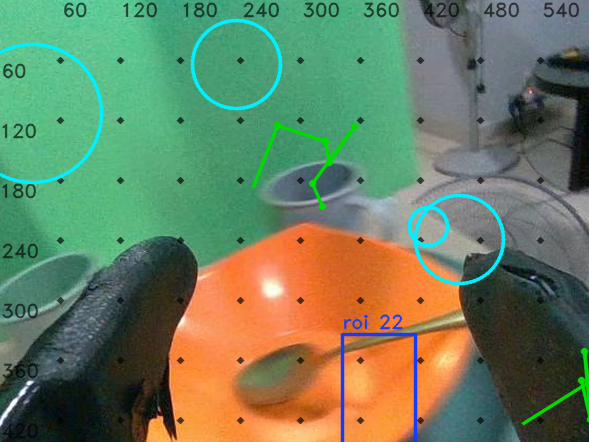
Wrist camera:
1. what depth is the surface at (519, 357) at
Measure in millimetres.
around 77 millimeters
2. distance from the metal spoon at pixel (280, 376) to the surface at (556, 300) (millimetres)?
around 220 millimeters
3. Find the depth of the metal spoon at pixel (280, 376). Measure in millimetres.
around 268 millimeters
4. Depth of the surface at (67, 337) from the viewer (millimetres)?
around 61 millimeters
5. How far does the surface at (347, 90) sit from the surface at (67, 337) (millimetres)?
around 409 millimeters
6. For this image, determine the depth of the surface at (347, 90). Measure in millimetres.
around 434 millimeters
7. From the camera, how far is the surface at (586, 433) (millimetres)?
around 62 millimeters
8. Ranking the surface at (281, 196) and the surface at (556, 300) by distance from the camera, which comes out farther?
the surface at (281, 196)
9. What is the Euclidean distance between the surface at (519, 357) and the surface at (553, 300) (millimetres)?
around 13 millimeters
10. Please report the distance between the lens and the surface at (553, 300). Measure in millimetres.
around 70 millimeters
